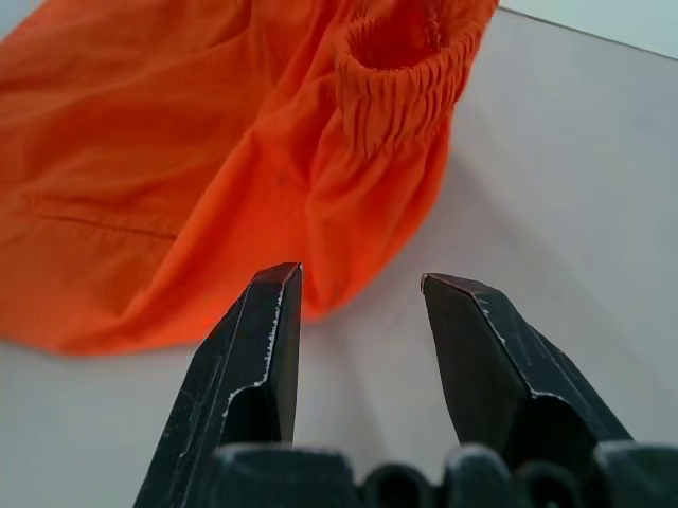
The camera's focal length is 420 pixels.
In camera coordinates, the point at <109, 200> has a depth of 0.194 m.
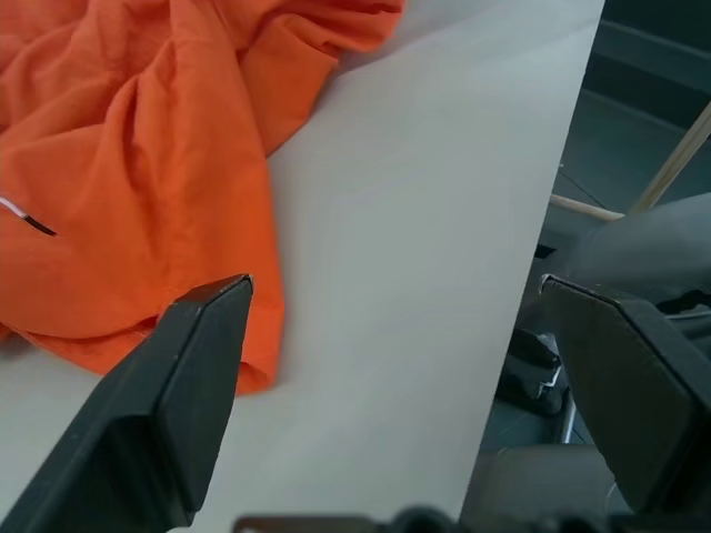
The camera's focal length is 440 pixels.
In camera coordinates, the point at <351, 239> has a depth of 0.198 m.
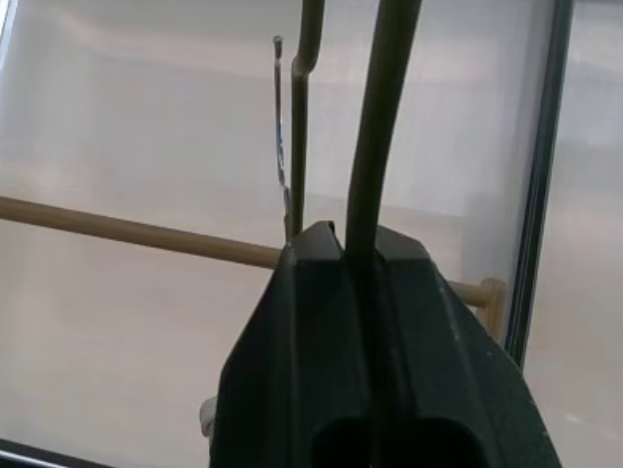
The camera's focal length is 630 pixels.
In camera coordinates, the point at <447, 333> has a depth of 0.069 m.
